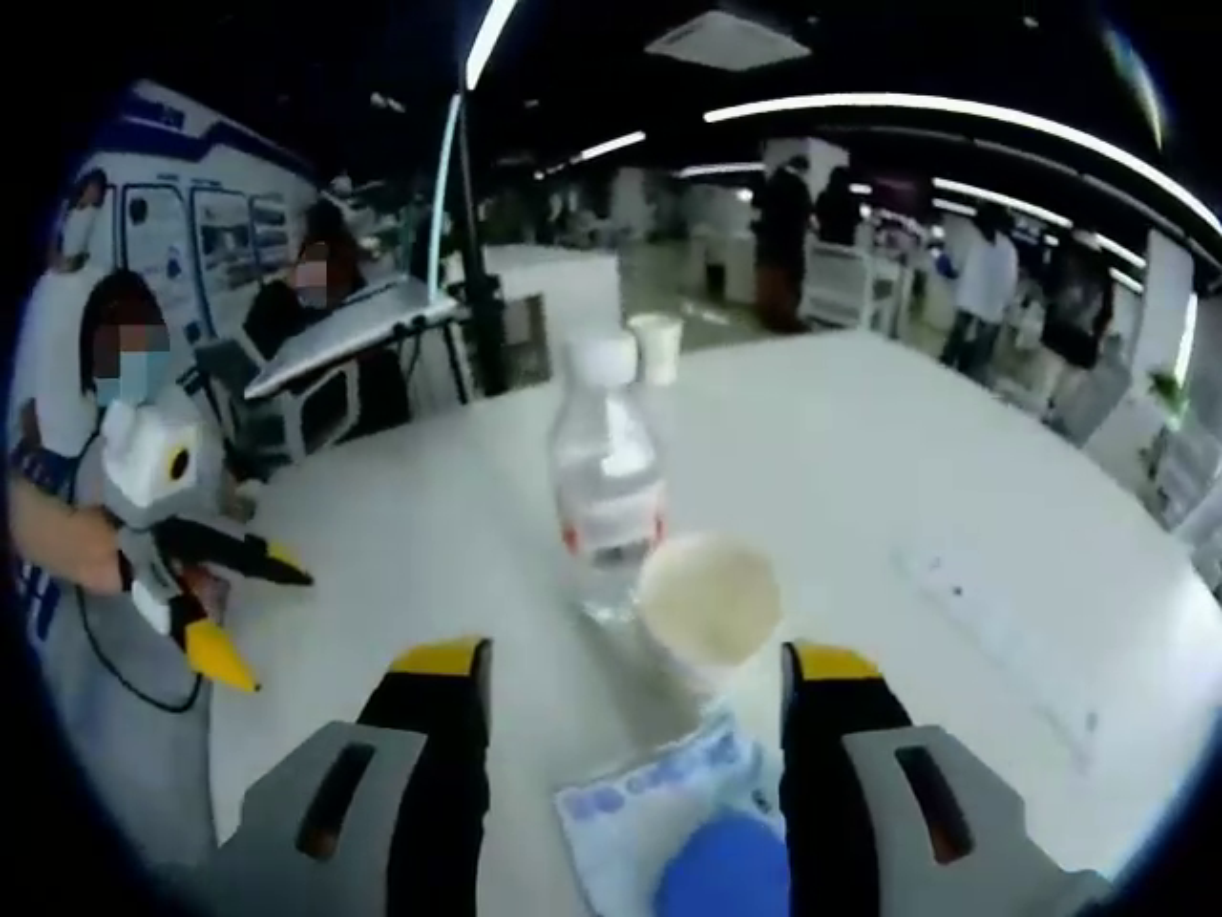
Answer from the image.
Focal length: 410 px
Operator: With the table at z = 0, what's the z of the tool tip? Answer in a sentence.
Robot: I'd estimate 106 millimeters.
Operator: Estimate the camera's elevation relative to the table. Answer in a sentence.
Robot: The camera is at 225 millimeters.
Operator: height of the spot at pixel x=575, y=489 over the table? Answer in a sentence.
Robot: Its height is 113 millimeters.
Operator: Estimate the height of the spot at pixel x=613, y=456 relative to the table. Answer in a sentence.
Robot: Its height is 128 millimeters.
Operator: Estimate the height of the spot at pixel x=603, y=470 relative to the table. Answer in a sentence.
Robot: Its height is 123 millimeters.
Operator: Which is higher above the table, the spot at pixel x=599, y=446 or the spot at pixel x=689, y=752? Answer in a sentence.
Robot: The spot at pixel x=599, y=446 is higher.
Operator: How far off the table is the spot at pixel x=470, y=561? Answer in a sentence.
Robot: It's 0 millimeters up.
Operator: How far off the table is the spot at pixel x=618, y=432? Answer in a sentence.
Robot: Its height is 137 millimeters.
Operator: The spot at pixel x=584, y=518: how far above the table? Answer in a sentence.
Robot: It's 99 millimeters up.
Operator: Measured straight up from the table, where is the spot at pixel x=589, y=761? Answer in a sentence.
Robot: Its height is 0 millimeters.
